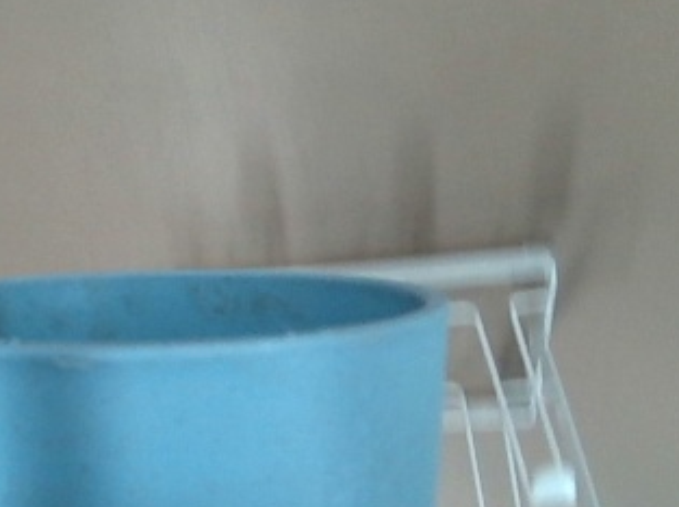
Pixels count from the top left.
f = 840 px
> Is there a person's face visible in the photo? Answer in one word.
No
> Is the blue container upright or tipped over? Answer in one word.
Upright
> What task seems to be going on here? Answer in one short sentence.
A blue cup seems to be being placed on or taken from a white rack.
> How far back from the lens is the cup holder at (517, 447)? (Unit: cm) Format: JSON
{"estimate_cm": 62.0}
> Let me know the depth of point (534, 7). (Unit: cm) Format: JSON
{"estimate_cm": 42.5}
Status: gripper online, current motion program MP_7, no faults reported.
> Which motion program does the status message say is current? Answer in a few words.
Motion program MP_7
